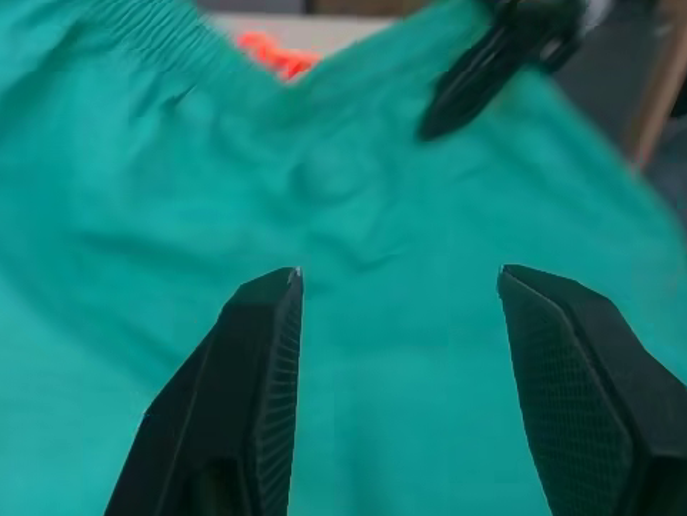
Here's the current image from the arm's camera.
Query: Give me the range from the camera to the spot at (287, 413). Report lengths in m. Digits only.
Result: 0.081
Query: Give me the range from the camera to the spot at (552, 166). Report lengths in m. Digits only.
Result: 0.282
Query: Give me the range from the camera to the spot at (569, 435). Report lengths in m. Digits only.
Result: 0.075
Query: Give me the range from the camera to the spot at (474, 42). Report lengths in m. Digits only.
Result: 0.258
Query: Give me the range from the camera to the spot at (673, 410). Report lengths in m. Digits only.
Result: 0.062
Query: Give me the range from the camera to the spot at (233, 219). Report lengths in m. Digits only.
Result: 0.258
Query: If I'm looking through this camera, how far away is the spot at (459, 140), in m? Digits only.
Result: 0.281
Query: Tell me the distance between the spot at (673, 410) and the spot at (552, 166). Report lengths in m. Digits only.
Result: 0.239
